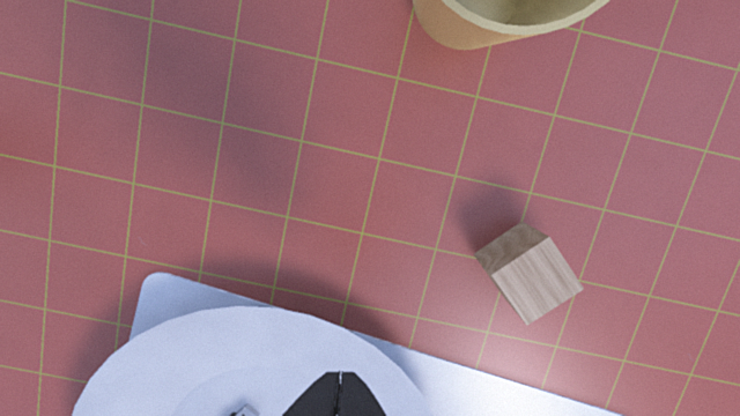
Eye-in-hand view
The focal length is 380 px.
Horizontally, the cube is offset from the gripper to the right.
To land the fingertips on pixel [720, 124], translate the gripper 9.0 inches right, 4.8 inches up and 2.9 inches forward.
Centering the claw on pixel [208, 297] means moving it 3.6 inches left and 0.4 inches up.
